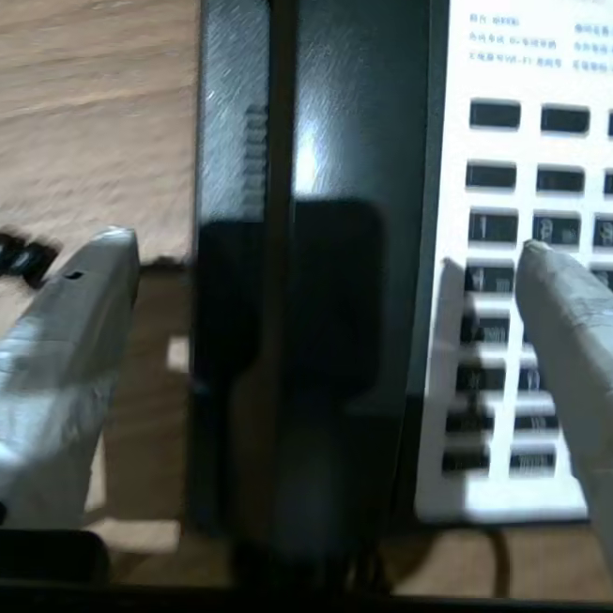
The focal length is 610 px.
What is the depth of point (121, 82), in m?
0.218
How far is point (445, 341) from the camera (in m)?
0.185
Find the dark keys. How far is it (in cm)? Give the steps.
Pixel: (551, 181)
Opposite edges: (537, 180), (583, 180)
Span in the image = 583 - 537 = 46 px
Real span ≈ 1.5 cm
Depth = focal length · real span / span in the image = 610 · 1.5 / 46 = 19.9 cm
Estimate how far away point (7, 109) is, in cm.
21.4
